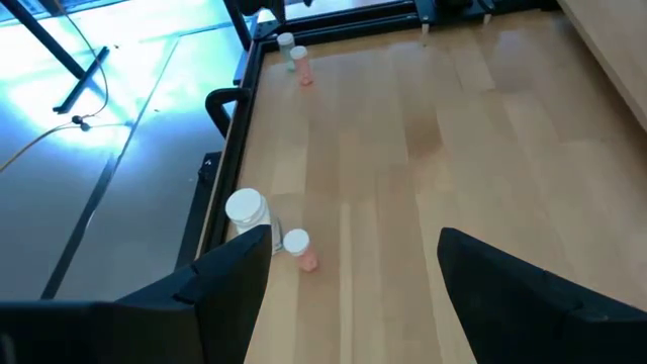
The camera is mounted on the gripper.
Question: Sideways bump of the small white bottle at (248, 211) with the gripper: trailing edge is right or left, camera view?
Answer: right

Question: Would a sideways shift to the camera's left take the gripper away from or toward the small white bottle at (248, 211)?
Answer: toward

